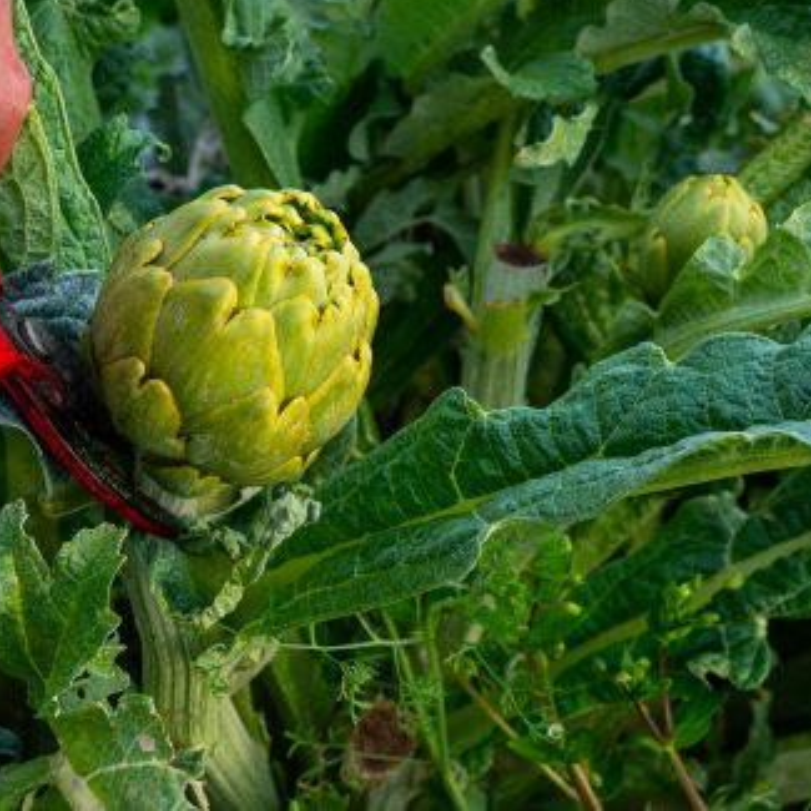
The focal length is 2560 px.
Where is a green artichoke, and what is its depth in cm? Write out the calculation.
Pixel: (233, 343)
Opposite edges: (170, 507), (290, 193)
Span in pixels = √((290 − 170)² + (507 − 193)²) = 336 px
Actual span ≈ 8.9 cm
Distance from the camera = focal length × actual span ÷ span in pixels = 2560 × 8.9 ÷ 336 = 67.8 cm
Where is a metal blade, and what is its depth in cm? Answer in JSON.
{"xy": [76, 422], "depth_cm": 70.9}
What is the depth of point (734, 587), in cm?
80.2
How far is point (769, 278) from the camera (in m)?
0.77
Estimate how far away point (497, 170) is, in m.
0.89
